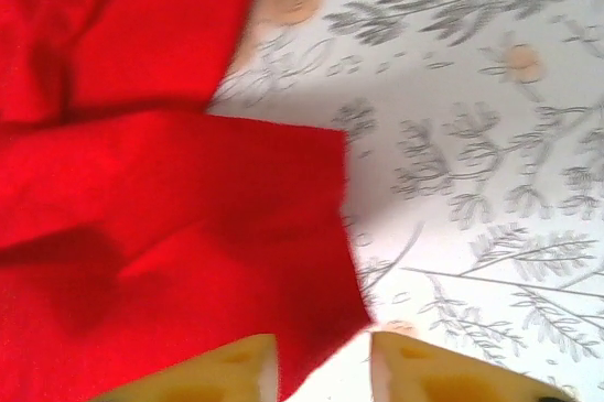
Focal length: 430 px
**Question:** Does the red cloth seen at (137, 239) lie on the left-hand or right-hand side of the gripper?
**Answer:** left

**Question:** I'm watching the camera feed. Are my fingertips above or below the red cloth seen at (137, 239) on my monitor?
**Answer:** below

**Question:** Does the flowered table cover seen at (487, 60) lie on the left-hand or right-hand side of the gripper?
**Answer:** right

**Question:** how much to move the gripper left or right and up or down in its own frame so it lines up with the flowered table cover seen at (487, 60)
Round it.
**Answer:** right by 7cm / up by 4cm

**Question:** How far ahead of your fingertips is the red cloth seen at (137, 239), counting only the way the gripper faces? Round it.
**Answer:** 10cm

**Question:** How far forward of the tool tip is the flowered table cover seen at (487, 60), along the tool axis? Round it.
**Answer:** 12cm

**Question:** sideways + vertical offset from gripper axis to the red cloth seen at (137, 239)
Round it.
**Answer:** left by 8cm / down by 3cm

